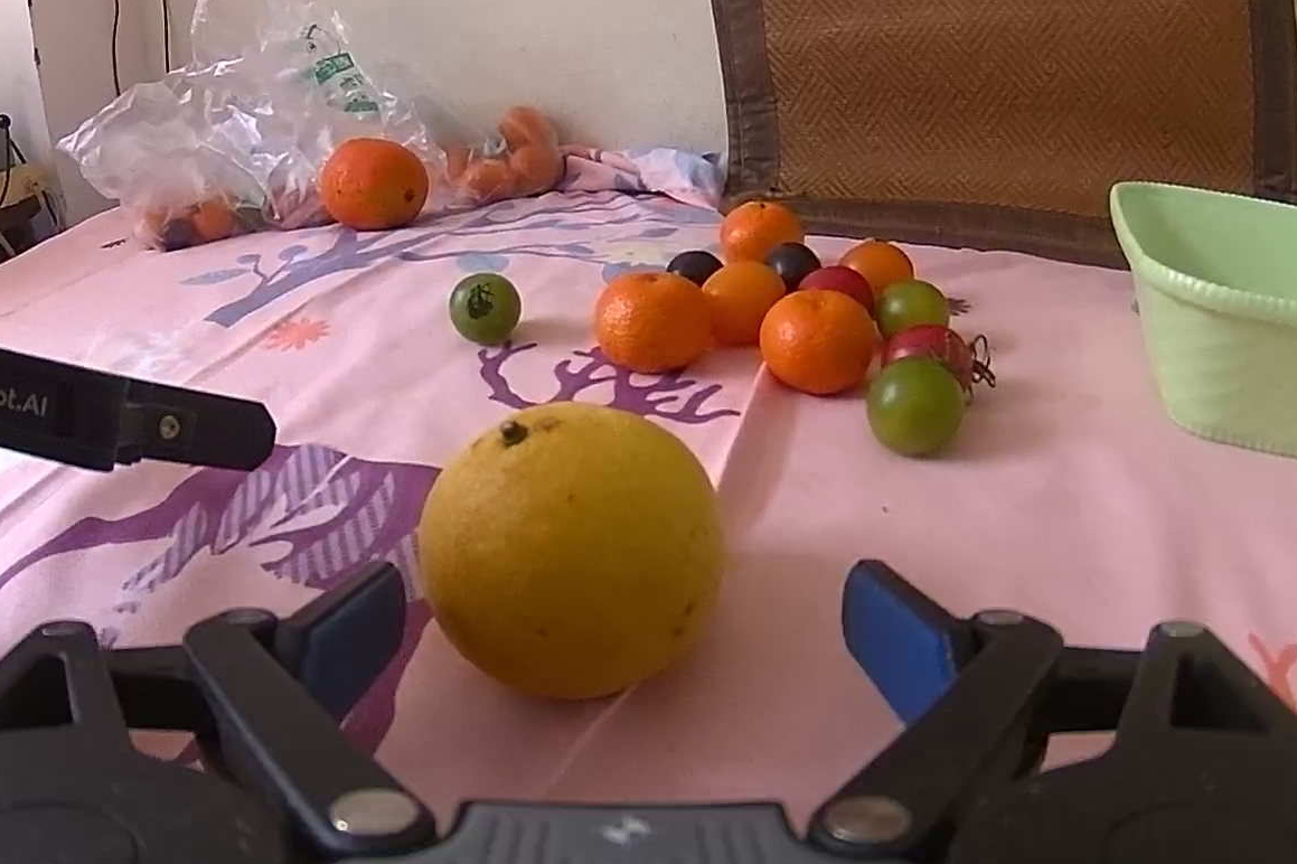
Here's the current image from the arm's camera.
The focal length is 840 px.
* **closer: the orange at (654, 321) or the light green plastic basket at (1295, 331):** light green plastic basket
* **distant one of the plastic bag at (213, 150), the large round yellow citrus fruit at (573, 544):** plastic bag
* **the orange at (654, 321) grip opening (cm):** 4.1
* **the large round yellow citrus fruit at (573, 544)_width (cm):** 5.8
